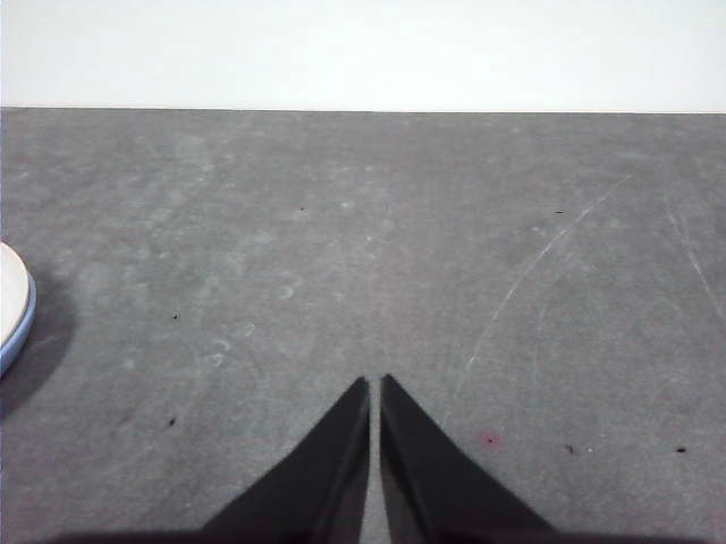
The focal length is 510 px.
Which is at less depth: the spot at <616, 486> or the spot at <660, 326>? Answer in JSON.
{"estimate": "spot at <616, 486>"}
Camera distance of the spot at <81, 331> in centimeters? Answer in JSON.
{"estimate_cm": 31.4}
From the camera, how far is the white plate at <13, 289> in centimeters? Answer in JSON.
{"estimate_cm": 31.5}
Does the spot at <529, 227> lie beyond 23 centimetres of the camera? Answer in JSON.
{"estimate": true}
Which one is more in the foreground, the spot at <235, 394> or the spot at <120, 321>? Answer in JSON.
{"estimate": "spot at <235, 394>"}
